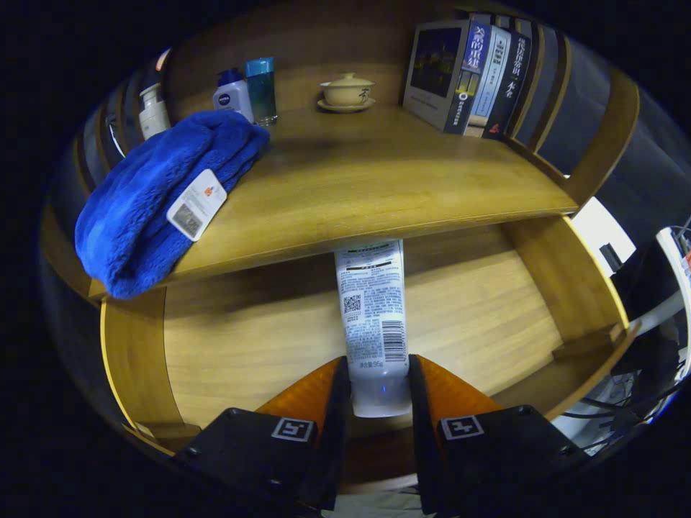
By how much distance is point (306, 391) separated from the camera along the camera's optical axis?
98 mm

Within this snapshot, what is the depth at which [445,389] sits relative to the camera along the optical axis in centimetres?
8.7

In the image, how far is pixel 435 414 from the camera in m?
0.07

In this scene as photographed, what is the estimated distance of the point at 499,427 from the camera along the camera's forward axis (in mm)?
44

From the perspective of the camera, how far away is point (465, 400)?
0.241ft

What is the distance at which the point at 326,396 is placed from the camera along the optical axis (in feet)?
0.30

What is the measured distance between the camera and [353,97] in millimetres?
296

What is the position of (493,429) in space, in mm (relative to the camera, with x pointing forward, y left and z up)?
(44, -44, -63)

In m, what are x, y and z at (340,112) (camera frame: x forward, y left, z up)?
(0.317, 0.020, 0.275)

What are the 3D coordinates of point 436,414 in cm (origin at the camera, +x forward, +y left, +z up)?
(6.8, -3.3, -7.0)

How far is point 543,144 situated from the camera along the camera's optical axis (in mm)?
205

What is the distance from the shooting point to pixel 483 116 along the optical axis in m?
0.24
